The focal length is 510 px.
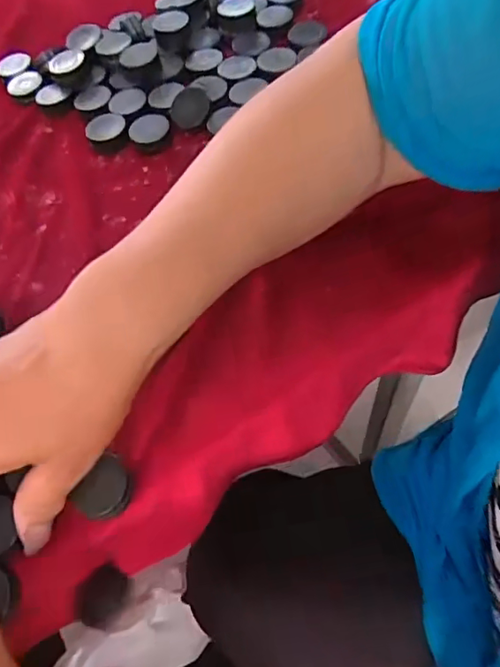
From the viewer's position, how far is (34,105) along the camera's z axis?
0.451 meters

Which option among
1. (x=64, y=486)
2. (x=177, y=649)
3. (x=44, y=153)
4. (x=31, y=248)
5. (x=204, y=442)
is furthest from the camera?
(x=177, y=649)

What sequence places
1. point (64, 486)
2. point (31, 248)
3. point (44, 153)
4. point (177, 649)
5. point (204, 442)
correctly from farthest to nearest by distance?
point (177, 649)
point (44, 153)
point (31, 248)
point (204, 442)
point (64, 486)

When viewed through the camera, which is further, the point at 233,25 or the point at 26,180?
the point at 233,25

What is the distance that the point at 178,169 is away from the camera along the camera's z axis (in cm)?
40.4

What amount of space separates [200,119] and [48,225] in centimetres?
14.4

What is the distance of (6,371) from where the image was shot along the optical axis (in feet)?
0.750

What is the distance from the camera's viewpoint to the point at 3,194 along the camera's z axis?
40.8cm

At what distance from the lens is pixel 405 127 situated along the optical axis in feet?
0.861

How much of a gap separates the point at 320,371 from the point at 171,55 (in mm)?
320

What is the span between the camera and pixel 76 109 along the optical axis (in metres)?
0.440

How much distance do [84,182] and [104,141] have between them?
3.8 centimetres

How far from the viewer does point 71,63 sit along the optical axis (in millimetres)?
444

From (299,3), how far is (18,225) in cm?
32.0

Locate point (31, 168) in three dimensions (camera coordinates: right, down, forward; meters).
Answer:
(-0.180, -0.135, 0.420)

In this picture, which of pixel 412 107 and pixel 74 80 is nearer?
pixel 412 107

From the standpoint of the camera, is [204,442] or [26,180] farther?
[26,180]

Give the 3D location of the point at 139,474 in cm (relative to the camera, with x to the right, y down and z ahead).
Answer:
(-6.0, 7.6, 27.2)

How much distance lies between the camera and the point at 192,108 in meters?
0.414

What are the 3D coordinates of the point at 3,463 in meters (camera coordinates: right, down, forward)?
(-0.112, 0.059, 0.227)

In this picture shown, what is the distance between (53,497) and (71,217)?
8.72 inches

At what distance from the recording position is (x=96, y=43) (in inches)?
17.94

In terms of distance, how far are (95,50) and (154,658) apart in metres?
0.626
